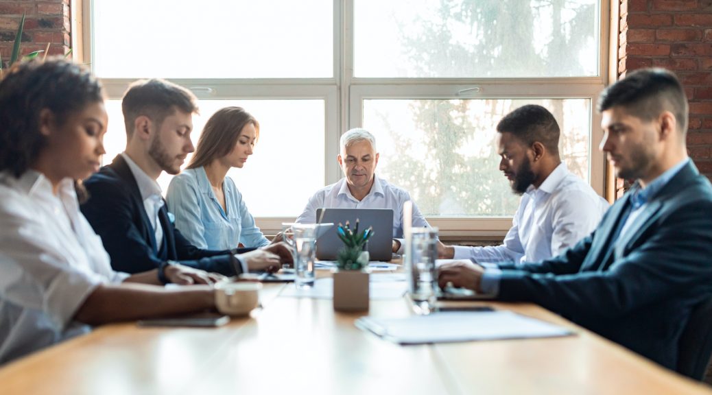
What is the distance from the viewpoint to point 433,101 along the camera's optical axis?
13.2 feet

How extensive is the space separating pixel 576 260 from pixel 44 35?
3.15 meters

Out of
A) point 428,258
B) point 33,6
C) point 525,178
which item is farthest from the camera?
point 33,6

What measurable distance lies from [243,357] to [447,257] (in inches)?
79.8

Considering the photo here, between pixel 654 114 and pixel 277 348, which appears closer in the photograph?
pixel 277 348

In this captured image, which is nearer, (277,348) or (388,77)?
(277,348)

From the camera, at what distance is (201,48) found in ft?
13.4

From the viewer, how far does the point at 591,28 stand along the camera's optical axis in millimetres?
4035

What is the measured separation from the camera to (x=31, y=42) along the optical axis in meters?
3.79

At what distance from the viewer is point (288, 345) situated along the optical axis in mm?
1202

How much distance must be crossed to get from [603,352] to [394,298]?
693 mm

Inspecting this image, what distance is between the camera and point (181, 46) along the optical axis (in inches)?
161

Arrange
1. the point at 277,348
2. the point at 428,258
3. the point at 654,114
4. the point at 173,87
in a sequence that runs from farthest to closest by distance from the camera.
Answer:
the point at 173,87, the point at 654,114, the point at 428,258, the point at 277,348

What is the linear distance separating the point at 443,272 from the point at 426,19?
2591 mm

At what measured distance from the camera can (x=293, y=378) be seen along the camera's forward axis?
38.6 inches

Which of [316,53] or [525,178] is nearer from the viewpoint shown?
[525,178]

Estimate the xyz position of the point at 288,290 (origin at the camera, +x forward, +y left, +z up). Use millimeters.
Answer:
(1881, 189, -260)

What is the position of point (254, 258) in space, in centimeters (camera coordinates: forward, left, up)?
(226, 34, -20)

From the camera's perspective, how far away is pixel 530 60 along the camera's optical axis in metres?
4.03

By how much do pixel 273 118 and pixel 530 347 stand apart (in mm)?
3129

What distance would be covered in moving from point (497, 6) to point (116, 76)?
2328 millimetres

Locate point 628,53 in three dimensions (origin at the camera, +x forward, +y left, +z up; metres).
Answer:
(3.76, -1.52, 0.80)

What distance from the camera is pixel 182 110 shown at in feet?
8.12
